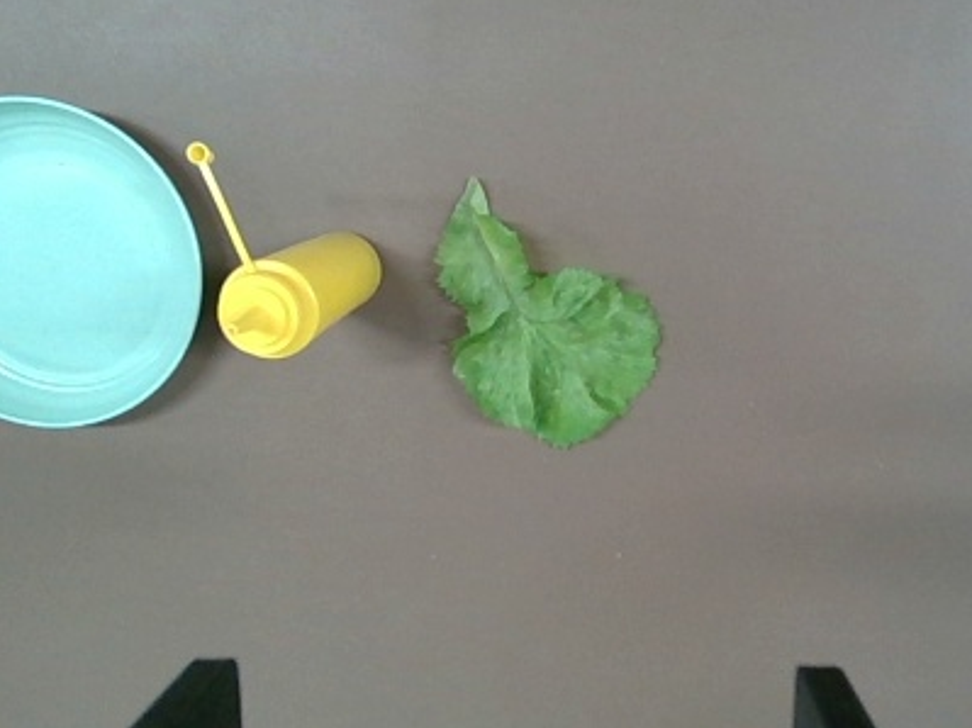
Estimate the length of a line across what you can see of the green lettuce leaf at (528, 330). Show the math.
Real span ≈ 14.1 cm
Edge pixels: (439, 268), (629, 400)
Span in the image = √((629 - 439)² + (400 - 268)²) = 231 px
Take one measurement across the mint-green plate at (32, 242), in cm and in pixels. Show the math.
Real span ≈ 19.7 cm
Edge pixels: (36, 98), (36, 424)
Span in the image = 424 - 98 = 326 px
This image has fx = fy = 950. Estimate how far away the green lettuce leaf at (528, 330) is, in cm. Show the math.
Depth = focal length · real span / span in the image = 950 · 14.1 / 231 = 58.0 cm
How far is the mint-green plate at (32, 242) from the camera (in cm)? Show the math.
Depth = focal length · real span / span in the image = 950 · 19.7 / 326 = 57.4 cm
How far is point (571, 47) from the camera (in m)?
0.547
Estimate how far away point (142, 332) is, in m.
0.580
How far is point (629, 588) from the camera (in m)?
0.617
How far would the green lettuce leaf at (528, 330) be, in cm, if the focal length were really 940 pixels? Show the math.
Depth = focal length · real span / span in the image = 940 · 14.1 / 231 = 57.4 cm
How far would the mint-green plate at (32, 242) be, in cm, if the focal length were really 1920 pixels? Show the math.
Depth = focal length · real span / span in the image = 1920 · 19.7 / 326 = 116.0 cm
